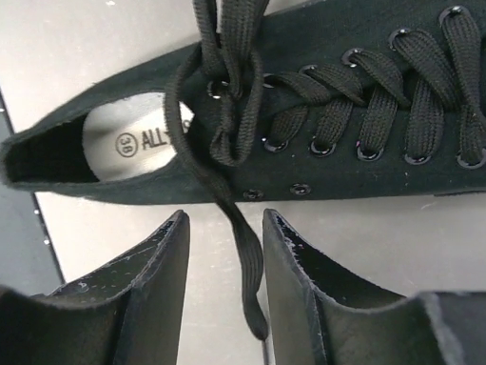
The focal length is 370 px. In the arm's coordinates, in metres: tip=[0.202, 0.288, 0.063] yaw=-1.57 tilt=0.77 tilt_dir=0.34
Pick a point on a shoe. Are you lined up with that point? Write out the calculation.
Shoe: at (392, 85)
Spot straight below the gripper: (227, 218)
Error right in the image ≈ 0.057 m
Error up in the image ≈ 0.052 m
Image right, in the arm's axes = (cos(yaw), sin(yaw)) = (cos(-1.57), sin(-1.57)) = (0.001, -1.000)
Image up, in the arm's axes = (-sin(yaw), cos(yaw)) = (1.000, 0.001)
Move = error right × image right + error up × image up = 0.057 × (0.001, -1.000) + 0.052 × (1.000, 0.001) = (0.052, -0.057) m
New position = tip + move = (0.202, 0.288) + (0.052, -0.057) = (0.254, 0.231) m
Distance to move = √(0.052² + (-0.057)²) = 0.077 m
Lined up (within 0.02 m)? 0.077 ≥ 0.02, so no
